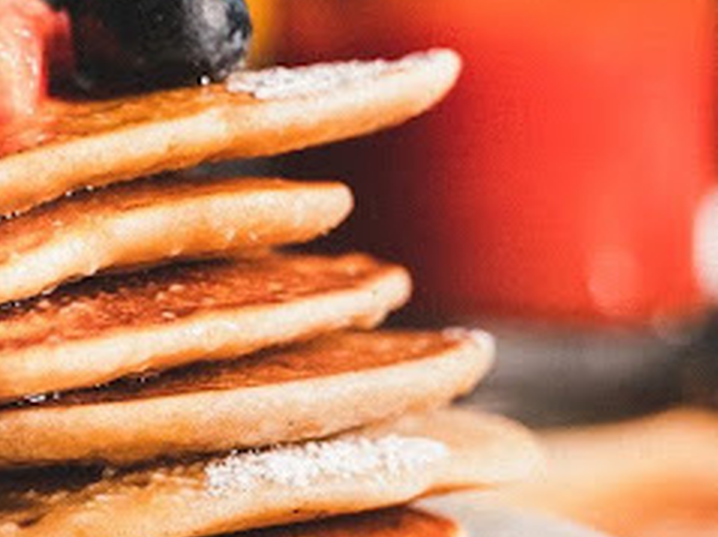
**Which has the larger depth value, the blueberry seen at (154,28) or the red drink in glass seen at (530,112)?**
the red drink in glass

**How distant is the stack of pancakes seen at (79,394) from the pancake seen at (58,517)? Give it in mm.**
around 12 millimeters

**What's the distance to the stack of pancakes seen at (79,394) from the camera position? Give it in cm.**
around 33.5 centimeters

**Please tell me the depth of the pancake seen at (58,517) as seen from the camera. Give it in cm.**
around 33.1 centimeters

